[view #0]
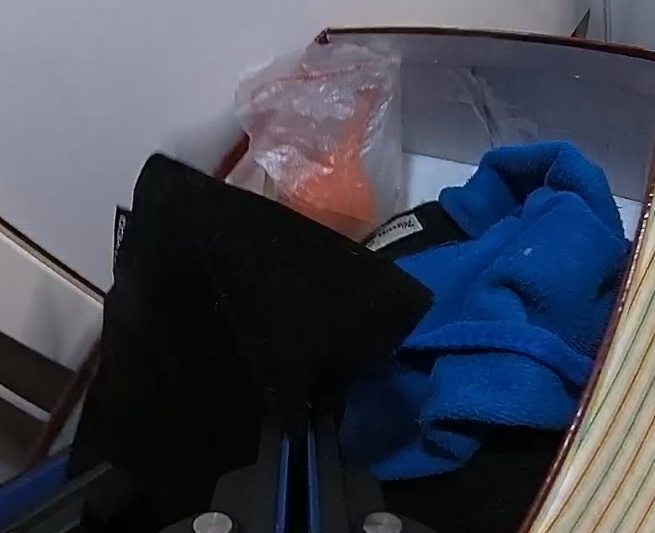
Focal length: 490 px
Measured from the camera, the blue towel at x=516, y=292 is 6.0 in away.
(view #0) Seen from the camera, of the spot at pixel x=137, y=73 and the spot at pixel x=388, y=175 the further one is the spot at pixel x=388, y=175.
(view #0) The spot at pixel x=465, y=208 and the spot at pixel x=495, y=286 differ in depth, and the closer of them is the spot at pixel x=495, y=286.
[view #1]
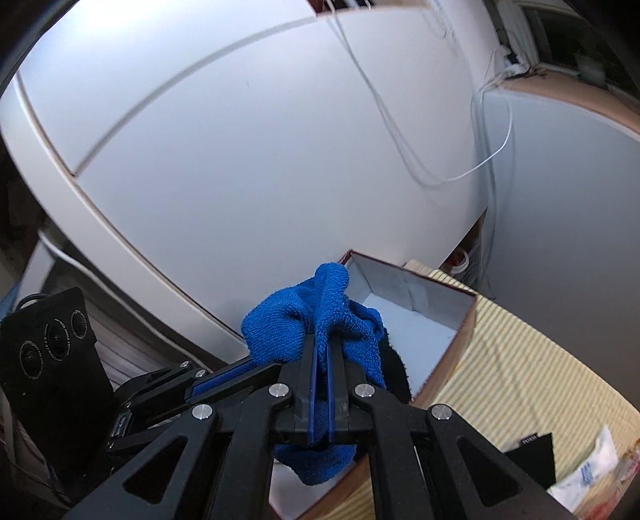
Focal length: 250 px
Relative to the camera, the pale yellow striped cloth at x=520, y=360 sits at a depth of 8.5 in.
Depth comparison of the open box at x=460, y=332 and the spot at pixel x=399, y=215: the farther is the spot at pixel x=399, y=215.
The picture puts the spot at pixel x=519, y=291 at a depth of 23.7 in.
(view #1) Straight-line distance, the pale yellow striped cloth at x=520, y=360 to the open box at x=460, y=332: 5.0 in.
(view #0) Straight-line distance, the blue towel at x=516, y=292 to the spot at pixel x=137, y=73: 7.0 in.
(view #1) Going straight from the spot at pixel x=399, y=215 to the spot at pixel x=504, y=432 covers 13.3 in.
